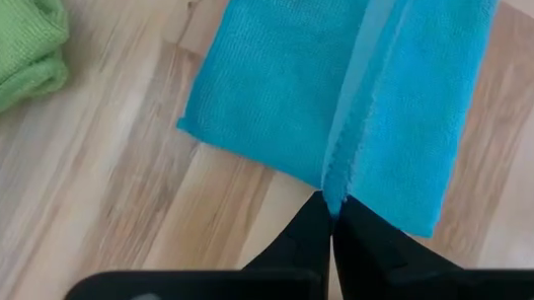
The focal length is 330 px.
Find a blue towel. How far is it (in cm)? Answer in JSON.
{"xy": [331, 93], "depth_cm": 18.6}
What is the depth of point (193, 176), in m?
0.175
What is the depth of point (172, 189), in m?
0.173
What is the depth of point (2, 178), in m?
0.161
